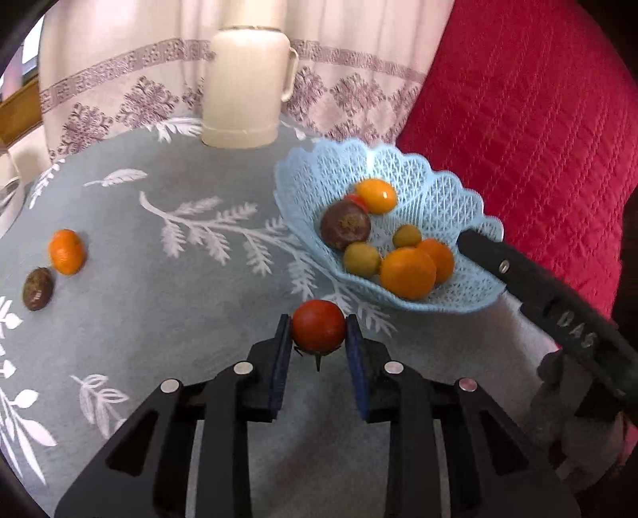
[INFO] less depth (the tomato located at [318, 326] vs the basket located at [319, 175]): the tomato
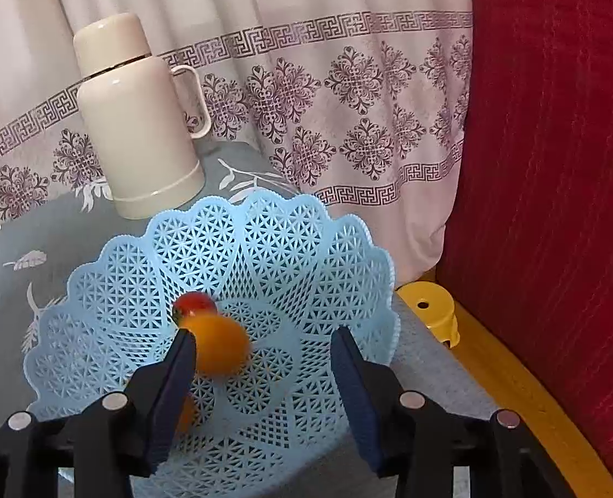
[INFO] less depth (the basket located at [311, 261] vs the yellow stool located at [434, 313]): the basket
